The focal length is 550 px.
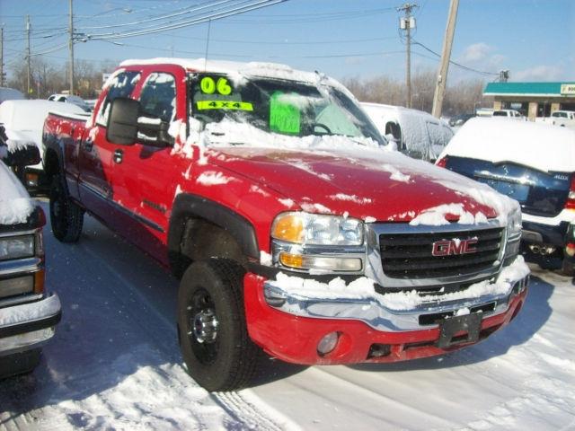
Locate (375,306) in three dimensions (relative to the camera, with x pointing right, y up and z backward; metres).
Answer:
(0.43, -0.44, -2.66)

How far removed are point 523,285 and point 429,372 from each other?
2.73 ft

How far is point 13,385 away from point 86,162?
8.49ft

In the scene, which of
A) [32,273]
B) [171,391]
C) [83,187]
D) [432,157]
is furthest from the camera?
[432,157]

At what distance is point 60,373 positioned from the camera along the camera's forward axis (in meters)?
3.25

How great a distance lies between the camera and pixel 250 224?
280 cm

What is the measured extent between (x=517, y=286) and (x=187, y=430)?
81.1 inches

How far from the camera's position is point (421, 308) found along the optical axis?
2781mm

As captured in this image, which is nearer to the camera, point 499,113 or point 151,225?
point 151,225

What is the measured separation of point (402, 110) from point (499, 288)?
9.85 m

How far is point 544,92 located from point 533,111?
8.12 feet

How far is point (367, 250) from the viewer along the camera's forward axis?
2684mm

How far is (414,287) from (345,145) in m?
1.61

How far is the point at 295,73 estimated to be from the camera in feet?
15.1

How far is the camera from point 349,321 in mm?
2635

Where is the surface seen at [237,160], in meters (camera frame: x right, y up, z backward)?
(-0.29, 0.32, -3.25)

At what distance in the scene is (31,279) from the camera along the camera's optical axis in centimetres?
258

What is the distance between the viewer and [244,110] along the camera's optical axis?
13.1 ft

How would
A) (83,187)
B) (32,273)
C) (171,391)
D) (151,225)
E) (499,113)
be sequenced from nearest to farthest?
(32,273) → (171,391) → (151,225) → (83,187) → (499,113)

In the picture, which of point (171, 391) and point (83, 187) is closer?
point (171, 391)

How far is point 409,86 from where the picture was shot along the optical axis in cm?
3944

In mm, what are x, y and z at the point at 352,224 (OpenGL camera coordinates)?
(317, -46, -2691)

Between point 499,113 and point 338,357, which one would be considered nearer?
point 338,357
